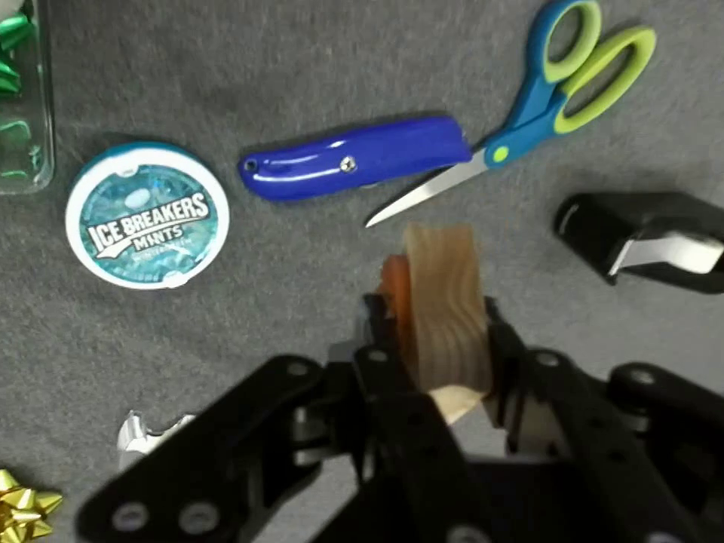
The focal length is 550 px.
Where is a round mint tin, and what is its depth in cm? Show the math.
Pixel: (148, 219)
Opposite edges: (65, 216), (228, 216)
Size in the image = 228 - 65 = 163 px
True size ≈ 7.7 cm
Depth = focal length * true size / size in the image = 550 * 7.7 / 163 = 26.0 cm
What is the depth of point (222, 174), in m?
0.295
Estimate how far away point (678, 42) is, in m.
0.360
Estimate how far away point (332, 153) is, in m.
0.302
